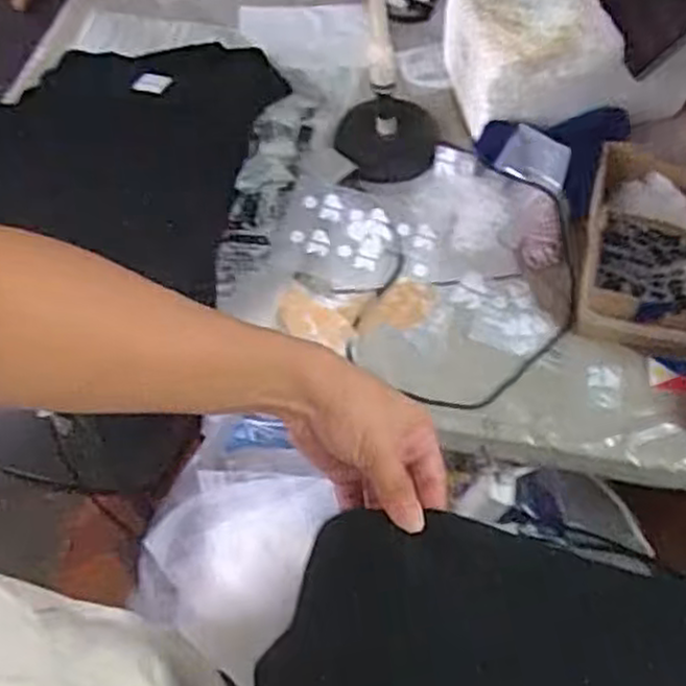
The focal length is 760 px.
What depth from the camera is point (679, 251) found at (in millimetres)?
650

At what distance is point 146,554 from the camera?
87.9 centimetres

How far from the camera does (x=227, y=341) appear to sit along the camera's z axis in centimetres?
45.1

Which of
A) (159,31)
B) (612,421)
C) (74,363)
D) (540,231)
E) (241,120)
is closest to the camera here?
(74,363)

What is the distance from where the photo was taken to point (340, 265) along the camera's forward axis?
0.73m

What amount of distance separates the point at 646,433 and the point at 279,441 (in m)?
0.40

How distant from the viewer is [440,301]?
70.3 centimetres

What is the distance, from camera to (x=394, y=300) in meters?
0.70

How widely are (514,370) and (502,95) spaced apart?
26.6 cm

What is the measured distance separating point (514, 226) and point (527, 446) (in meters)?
0.22

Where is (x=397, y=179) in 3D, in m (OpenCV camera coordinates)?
(0.056, -0.166, 0.775)

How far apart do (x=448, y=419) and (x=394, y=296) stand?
13.5 centimetres

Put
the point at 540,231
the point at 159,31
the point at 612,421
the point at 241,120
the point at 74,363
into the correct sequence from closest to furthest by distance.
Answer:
the point at 74,363 → the point at 612,421 → the point at 540,231 → the point at 241,120 → the point at 159,31

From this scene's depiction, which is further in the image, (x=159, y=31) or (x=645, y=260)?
(x=159, y=31)

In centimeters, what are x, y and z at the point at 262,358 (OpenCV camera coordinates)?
(-4.7, 1.0, 46.2)

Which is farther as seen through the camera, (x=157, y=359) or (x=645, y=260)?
(x=645, y=260)

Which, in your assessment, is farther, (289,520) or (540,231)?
(289,520)

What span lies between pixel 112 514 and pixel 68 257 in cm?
115.1

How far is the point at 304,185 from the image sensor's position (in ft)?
2.51

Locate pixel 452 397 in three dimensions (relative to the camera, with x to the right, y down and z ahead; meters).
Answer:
(0.094, 0.046, 0.640)

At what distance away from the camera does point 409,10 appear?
0.92 metres

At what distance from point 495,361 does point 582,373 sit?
76 mm

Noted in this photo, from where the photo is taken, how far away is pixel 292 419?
1.625 ft
